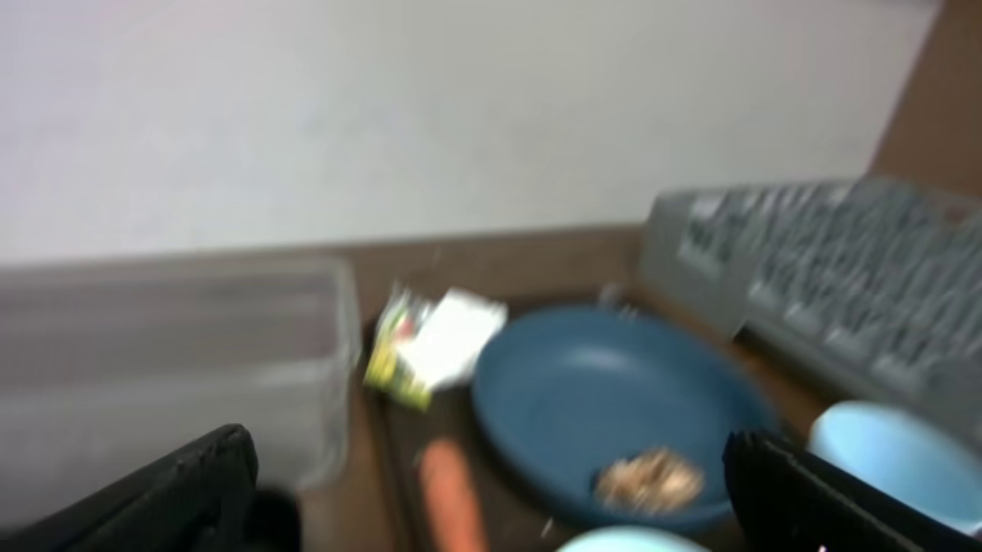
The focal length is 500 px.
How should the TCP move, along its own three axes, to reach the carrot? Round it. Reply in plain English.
2cm left, 16cm down and 11cm forward to reach the carrot.
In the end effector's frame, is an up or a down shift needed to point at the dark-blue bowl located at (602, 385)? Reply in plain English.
To aim directly at the dark-blue bowl located at (602, 385), the end effector must shift, in its own frame, down.
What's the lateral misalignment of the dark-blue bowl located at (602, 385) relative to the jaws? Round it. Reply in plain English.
9cm right or so.
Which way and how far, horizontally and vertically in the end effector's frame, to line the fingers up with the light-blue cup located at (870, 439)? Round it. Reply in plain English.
The alignment correction needed for the light-blue cup located at (870, 439) in the gripper frame is 22cm right and 14cm down.
